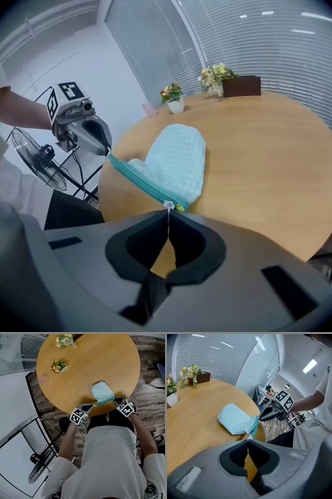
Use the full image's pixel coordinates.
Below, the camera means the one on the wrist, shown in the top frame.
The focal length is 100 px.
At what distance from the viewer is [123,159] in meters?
0.36

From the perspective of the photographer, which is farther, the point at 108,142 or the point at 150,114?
the point at 150,114

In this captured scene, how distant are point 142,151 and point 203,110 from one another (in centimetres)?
32.7

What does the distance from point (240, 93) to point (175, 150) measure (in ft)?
1.70

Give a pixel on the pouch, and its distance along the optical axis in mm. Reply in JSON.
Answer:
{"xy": [175, 159], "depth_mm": 184}

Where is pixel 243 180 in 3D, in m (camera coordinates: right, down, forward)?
(0.127, 0.024, 0.132)

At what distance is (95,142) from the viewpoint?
6.87 inches

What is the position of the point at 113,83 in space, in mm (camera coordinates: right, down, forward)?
(-812, -1244, 1134)

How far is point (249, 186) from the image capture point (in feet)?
0.40

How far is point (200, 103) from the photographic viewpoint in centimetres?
46.3

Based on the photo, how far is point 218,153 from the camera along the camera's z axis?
19.1 centimetres

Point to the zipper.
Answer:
(139, 181)

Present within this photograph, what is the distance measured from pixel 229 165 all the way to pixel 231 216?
0.300ft

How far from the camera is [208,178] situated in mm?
165

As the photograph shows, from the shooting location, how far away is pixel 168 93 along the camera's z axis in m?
0.40

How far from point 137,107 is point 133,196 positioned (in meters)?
1.69

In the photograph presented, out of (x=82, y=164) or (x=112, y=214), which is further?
(x=82, y=164)

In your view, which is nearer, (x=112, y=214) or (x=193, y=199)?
(x=193, y=199)

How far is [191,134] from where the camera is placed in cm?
18.4
